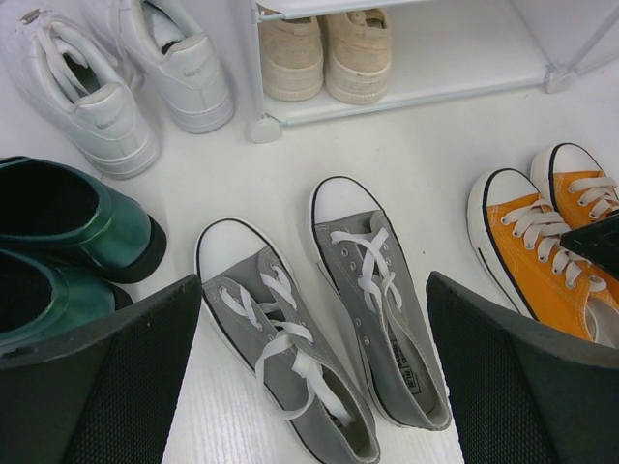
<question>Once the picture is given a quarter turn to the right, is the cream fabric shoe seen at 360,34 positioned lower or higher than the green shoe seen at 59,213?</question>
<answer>lower</answer>
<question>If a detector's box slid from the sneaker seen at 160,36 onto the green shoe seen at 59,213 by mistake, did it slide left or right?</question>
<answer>left</answer>
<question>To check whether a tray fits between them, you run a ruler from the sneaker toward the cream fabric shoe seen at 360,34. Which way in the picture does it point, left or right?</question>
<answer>right</answer>
